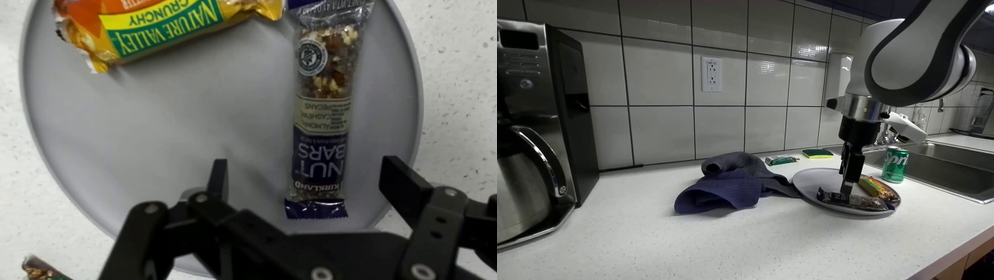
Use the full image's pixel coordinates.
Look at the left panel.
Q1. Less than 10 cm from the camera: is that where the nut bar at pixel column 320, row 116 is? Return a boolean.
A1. false

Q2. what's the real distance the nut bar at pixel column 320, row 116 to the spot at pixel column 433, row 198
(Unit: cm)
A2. It's about 7.6 cm.

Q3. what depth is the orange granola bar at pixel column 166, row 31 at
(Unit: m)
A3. Roughly 0.154 m.

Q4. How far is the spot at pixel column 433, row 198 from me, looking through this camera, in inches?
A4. About 4.2 in.

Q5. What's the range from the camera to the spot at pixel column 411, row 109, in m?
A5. About 0.173 m from the camera.

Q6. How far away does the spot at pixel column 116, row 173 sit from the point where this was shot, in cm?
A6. I'd estimate 23.0 cm.

